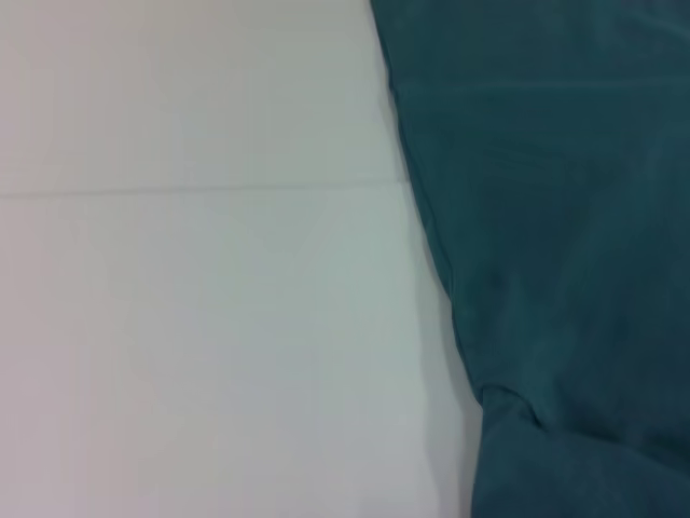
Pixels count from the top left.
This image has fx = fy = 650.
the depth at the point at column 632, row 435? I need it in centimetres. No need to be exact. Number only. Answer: 23
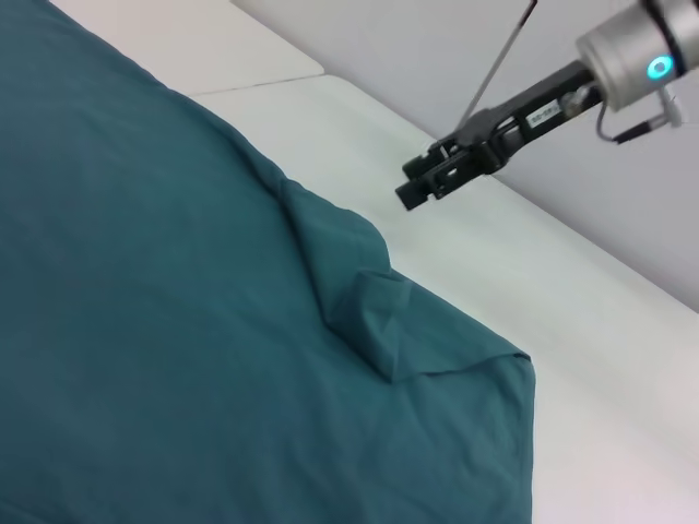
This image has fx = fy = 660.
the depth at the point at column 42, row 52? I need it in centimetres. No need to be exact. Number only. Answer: 55
